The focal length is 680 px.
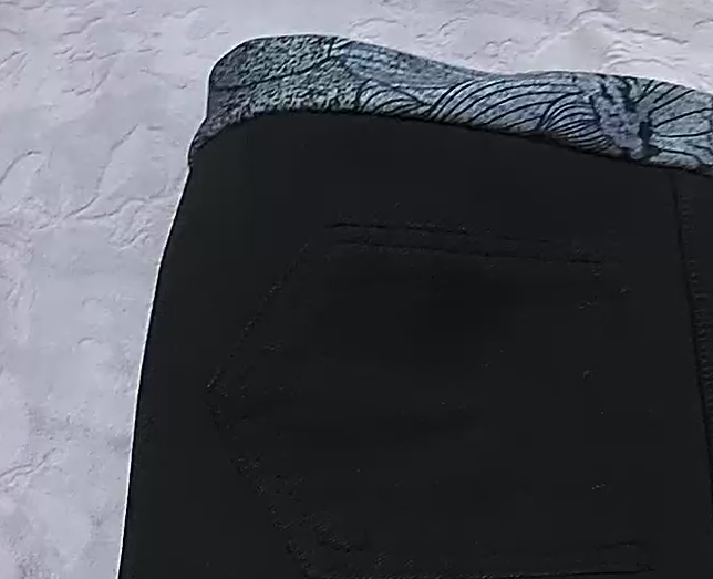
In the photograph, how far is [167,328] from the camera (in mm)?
168

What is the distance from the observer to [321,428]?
0.162m

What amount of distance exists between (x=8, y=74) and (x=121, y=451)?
194mm

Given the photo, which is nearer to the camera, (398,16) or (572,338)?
(572,338)

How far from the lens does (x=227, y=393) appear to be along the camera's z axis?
0.162 metres

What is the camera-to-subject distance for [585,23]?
0.291 meters

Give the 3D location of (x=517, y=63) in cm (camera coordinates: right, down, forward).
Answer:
(7.0, -10.0, 28.2)

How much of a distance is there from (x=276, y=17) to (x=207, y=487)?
8.60 inches

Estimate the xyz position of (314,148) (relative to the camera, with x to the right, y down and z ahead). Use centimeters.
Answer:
(-1.1, -3.8, 18.2)

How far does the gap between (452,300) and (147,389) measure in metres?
0.080

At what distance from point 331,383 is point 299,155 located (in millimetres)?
62

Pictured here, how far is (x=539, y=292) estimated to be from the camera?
0.585ft

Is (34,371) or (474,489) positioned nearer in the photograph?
(474,489)

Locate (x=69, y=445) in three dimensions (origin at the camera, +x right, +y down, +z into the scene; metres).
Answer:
(-0.107, 0.056, 0.233)

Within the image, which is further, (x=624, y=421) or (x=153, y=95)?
(x=153, y=95)

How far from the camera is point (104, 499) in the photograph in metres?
0.226

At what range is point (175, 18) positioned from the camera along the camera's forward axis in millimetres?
293

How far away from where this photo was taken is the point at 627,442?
16.6 centimetres

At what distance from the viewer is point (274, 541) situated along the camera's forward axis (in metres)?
0.153

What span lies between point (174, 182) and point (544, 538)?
192 millimetres
